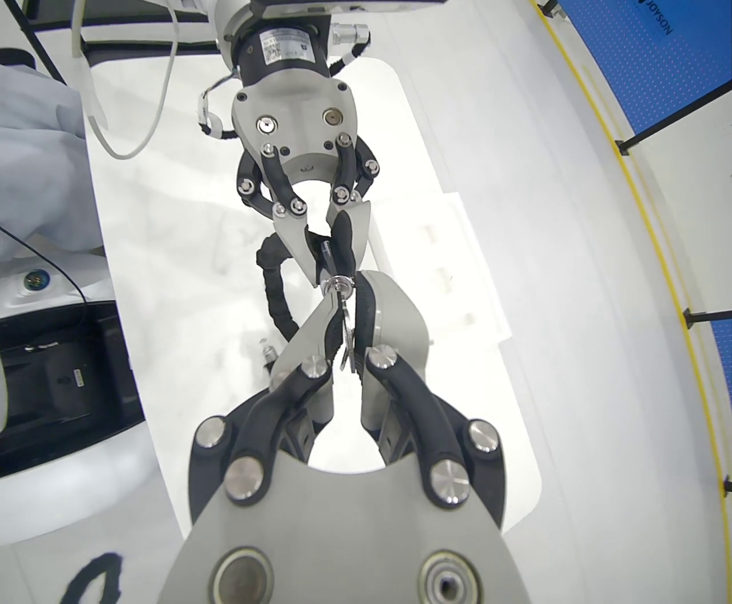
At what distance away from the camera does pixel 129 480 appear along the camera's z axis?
21.13 inches

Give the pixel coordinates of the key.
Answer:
(346,321)

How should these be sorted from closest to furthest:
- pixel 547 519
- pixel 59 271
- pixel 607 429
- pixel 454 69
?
pixel 59 271
pixel 547 519
pixel 607 429
pixel 454 69

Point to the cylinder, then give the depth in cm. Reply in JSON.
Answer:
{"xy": [337, 281], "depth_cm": 16.0}

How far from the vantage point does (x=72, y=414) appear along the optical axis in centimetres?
56.3

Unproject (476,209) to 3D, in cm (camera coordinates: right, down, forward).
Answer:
(64.3, -43.5, 146.6)

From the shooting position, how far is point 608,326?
1.596 m

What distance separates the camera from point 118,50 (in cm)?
84.3

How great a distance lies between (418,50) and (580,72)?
1.821 metres

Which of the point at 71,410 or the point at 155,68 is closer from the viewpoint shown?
the point at 155,68

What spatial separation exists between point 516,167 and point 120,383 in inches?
82.70

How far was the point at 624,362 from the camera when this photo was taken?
157.2 cm

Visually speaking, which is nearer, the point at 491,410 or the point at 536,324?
the point at 491,410

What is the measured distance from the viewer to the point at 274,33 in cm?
15.2

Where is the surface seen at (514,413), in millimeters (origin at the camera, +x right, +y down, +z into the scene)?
(320, 252, 536)

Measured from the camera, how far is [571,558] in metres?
1.180

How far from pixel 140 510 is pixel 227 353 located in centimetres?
84.5

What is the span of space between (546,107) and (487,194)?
113.1 cm

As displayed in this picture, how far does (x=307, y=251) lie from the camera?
16.9cm
